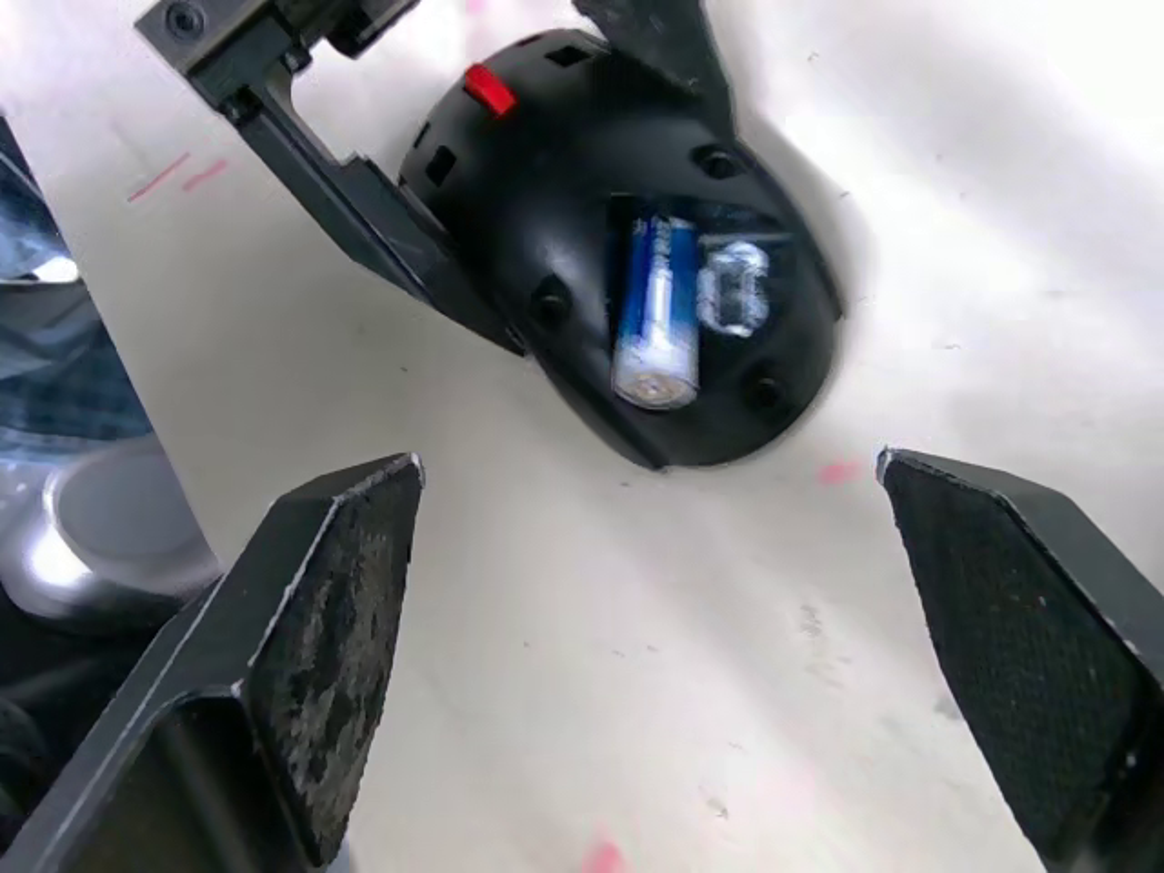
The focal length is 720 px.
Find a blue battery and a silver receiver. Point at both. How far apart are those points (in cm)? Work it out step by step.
Blue battery: at (655, 310), depth ≈ 13.3 cm
Silver receiver: at (733, 291), depth ≈ 13.5 cm
Gap in the image plane ≈ 1.6 cm
Depth gap = 13.5 - 13.3 = 0.2 cm
Straight-line distance = sqrt(gap in the image plane^2 + depth gap^2) = sqrt(1.6^2 + 0.2^2) = 1.6 cm
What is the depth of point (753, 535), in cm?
14.4
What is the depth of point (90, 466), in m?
0.33
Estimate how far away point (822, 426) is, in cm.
14.5
